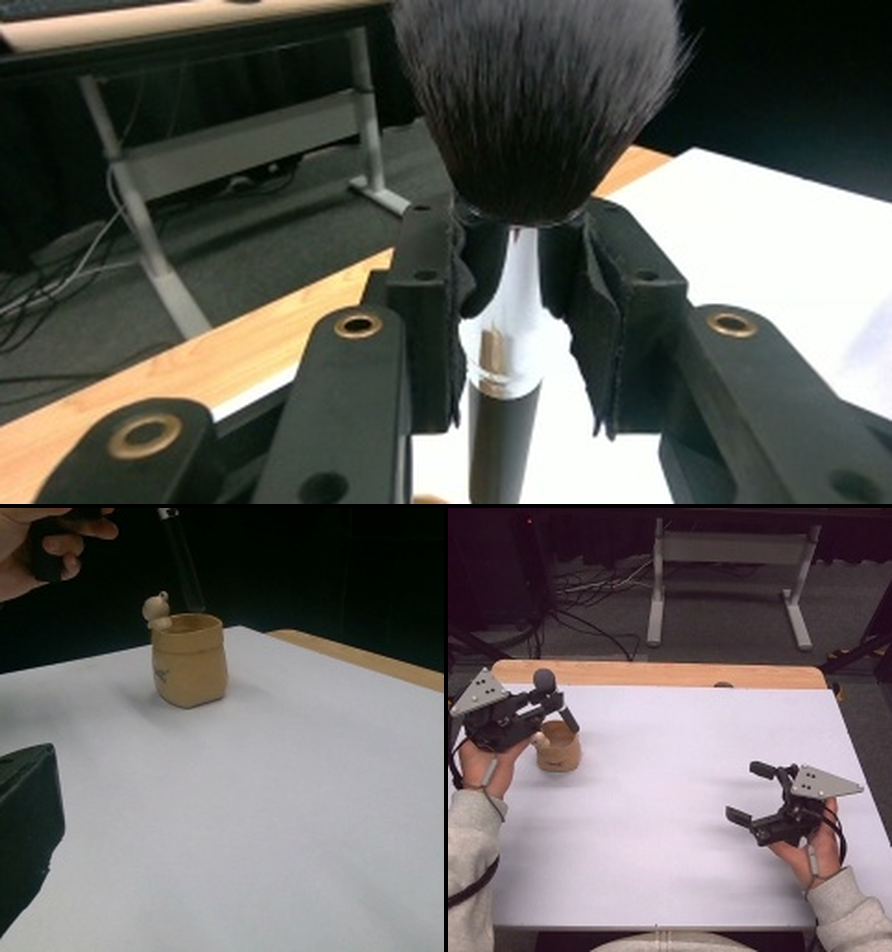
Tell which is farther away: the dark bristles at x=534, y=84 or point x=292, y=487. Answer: The dark bristles at x=534, y=84
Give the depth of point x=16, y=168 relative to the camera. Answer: 1.66 metres
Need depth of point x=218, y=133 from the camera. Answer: 1.67 metres
